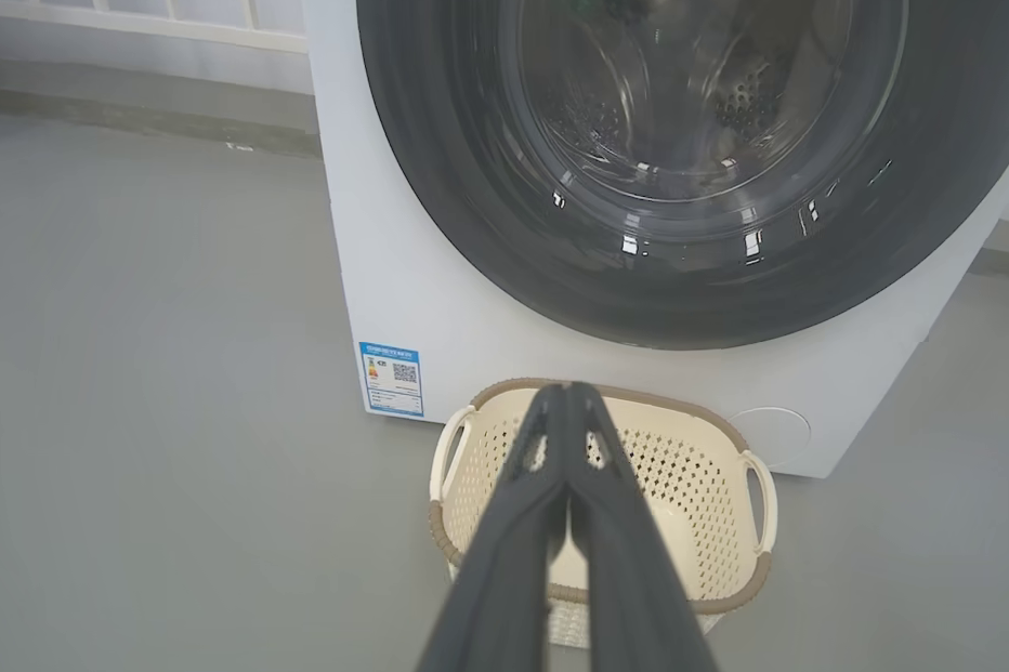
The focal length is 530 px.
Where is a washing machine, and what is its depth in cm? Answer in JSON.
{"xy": [681, 144], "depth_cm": 44.2}
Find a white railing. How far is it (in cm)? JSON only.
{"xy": [214, 30], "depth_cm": 101.2}
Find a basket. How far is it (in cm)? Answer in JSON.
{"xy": [691, 455], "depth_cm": 55.6}
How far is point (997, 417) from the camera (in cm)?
80.9
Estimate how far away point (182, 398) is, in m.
0.611
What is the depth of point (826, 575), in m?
0.546
